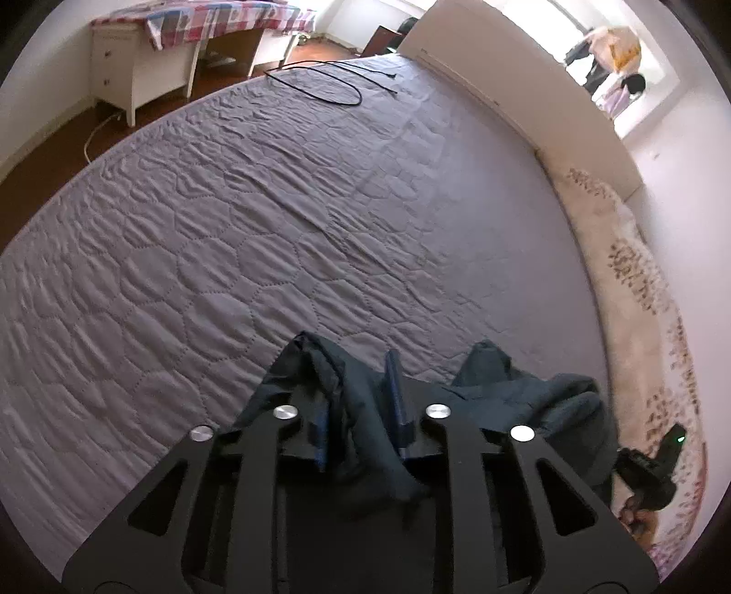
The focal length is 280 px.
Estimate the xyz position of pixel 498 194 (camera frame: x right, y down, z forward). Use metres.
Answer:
(0.287, -0.214, 0.512)

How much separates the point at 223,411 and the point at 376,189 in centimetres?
27.8

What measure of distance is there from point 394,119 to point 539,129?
1.259 metres

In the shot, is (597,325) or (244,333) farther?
(597,325)

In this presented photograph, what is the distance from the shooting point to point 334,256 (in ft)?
0.786

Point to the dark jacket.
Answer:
[360, 411]

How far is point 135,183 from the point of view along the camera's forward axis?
180 mm

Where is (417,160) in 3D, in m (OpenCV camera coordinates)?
(0.090, -0.219, 0.406)

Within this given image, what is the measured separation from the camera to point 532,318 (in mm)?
361

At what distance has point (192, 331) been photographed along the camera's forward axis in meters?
0.159

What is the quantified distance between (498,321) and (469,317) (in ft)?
0.185

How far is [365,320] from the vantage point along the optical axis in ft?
0.741

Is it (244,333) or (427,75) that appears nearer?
(244,333)

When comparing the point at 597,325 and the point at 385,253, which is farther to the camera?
the point at 597,325

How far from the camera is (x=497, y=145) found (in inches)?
29.74

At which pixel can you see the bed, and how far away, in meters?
[274, 228], 0.224 meters

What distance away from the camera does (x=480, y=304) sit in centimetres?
31.2

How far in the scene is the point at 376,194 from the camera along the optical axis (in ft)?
1.012

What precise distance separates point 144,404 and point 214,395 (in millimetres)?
49
